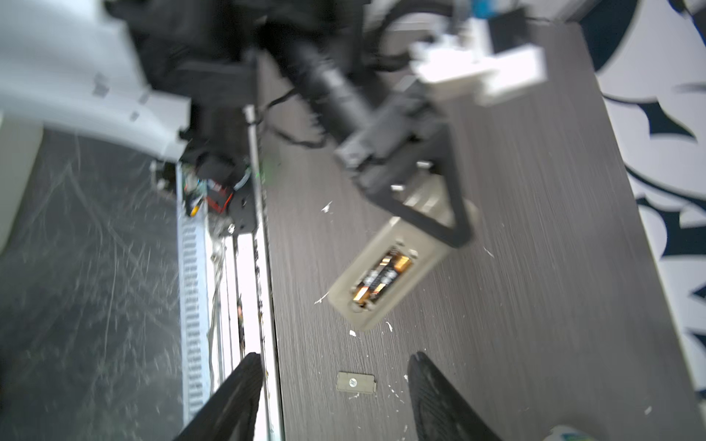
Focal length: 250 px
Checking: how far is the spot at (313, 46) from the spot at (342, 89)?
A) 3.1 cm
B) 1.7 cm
A
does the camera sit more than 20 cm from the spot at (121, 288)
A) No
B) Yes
B
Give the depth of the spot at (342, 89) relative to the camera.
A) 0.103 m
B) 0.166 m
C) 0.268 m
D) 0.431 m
B
